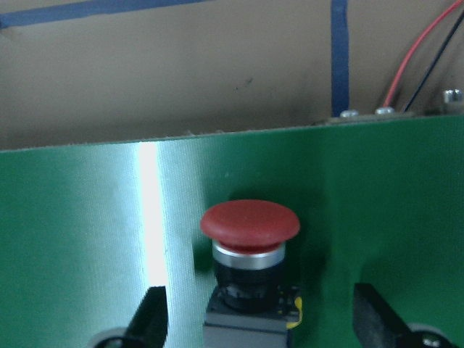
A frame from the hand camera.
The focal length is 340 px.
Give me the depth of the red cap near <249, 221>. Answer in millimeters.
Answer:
Approx. 135 millimeters.
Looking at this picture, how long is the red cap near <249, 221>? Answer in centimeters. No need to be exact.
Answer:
Approx. 4 centimeters.
